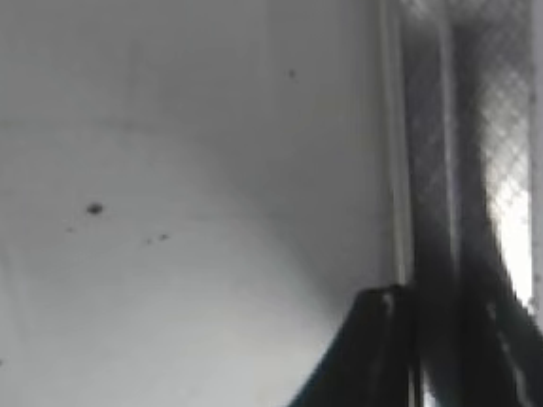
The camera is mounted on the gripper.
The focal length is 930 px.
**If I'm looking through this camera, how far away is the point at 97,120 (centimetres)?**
That's 11.7 centimetres.

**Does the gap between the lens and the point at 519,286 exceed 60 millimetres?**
Yep

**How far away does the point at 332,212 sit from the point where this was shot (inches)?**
About 4.7 inches from the camera.

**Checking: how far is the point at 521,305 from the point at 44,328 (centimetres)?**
I'd say 6.1 centimetres.

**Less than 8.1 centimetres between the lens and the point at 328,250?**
Nope

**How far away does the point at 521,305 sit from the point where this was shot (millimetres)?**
Depth: 110 millimetres.

